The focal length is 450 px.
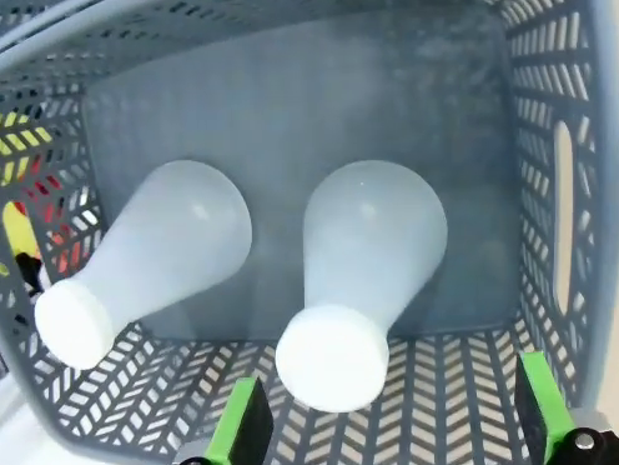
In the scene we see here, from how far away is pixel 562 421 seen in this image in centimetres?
9.1

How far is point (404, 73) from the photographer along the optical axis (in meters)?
0.236

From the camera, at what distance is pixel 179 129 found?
280mm

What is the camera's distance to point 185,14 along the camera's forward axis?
171 millimetres

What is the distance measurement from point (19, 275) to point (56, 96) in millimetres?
122

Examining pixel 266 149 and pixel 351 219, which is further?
pixel 266 149

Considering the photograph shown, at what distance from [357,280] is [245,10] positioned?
128 millimetres

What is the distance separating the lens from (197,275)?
0.816 feet

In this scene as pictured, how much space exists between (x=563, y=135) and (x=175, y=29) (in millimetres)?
186

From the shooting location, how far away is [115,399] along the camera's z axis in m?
0.276

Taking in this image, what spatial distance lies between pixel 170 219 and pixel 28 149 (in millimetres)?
119

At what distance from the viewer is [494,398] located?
0.722 ft

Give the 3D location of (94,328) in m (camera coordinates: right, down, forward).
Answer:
(-0.092, 0.039, 0.175)

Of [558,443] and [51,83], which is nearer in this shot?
[558,443]

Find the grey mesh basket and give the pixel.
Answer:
(557, 168)

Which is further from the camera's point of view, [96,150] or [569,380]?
[96,150]

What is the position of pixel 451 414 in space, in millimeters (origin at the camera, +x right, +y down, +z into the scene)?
(74, 96, 219)

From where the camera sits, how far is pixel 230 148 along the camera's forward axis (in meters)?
0.275
